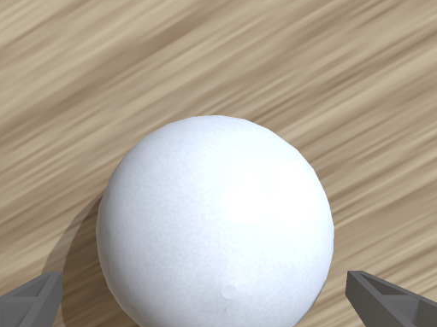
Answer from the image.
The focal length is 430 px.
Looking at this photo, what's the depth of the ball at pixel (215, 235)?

about 3.7 inches

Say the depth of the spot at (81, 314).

about 6.5 inches

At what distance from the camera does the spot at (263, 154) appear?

about 4.1 inches

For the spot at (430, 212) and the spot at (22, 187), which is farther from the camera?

the spot at (430, 212)

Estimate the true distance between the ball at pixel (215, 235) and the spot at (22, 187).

about 3.5 inches

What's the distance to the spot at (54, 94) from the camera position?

about 5.6 inches

